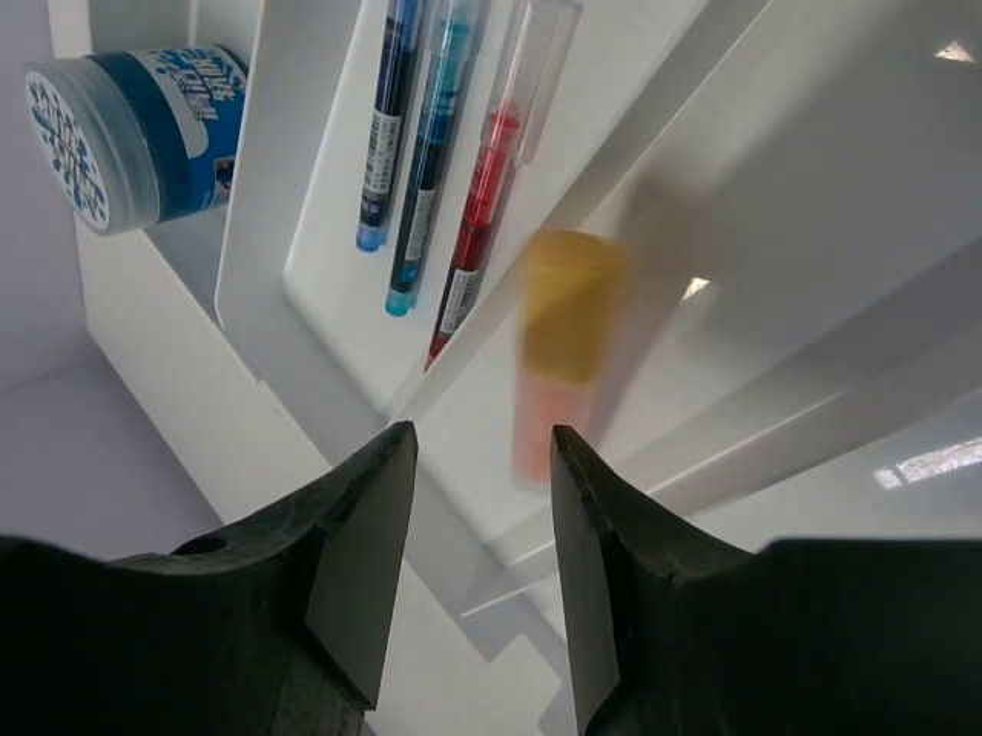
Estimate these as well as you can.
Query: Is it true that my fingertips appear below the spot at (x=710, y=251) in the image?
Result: yes
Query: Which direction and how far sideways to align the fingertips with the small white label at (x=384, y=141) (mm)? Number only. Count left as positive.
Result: +34
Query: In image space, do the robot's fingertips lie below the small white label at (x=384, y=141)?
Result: yes
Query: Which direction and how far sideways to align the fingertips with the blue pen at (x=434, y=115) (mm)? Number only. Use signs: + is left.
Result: +16
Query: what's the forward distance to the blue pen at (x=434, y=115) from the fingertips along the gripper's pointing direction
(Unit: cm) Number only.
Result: 9.1
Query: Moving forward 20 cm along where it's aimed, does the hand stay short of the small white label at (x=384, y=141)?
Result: no
